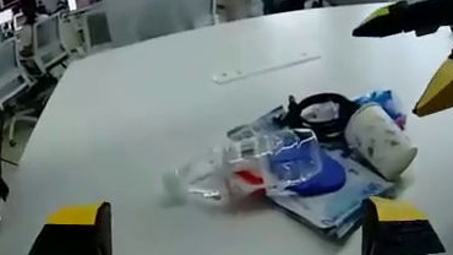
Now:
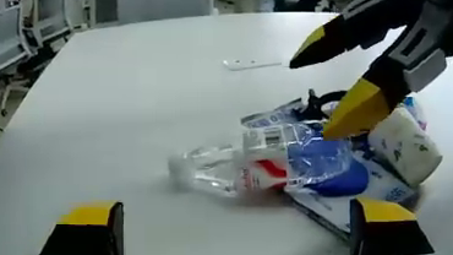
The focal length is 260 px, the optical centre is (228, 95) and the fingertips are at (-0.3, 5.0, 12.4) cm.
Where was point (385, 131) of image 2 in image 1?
[359, 129]
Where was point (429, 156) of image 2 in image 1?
[401, 150]
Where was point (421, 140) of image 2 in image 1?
[392, 135]
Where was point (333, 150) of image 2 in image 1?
[306, 154]
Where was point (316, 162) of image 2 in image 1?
[294, 166]
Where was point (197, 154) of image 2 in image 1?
[188, 169]
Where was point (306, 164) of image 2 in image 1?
[285, 169]
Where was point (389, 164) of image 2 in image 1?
[366, 161]
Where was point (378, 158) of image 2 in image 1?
[356, 156]
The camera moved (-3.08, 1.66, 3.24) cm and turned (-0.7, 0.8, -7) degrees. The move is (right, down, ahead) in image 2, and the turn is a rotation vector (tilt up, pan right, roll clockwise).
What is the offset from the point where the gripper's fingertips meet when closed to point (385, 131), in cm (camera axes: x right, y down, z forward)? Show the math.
Same point in image 1: (359, 129)
Lens distortion: too large to triangulate
Estimated depth ≈ 25.4 cm
Right of the camera ≈ 17.7 cm
Down from the camera ≈ 4.1 cm
From the fingertips = (right, down, depth) − fingertips = (17.7, 4.1, 25.4) − (-0.3, 5.0, 12.4) = (18.0, -0.9, 13.0) cm
Between the fingers? no
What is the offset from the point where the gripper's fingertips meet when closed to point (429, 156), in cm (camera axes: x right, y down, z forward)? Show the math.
Same point in image 1: (401, 150)
Lens distortion: too large to triangulate
Estimated depth ≈ 20.6 cm
Right of the camera ≈ 20.9 cm
Down from the camera ≈ 6.4 cm
From the fingertips = (right, down, depth) − fingertips = (20.9, 6.4, 20.6) − (-0.3, 5.0, 12.4) = (21.2, 1.4, 8.2) cm
Between the fingers? no
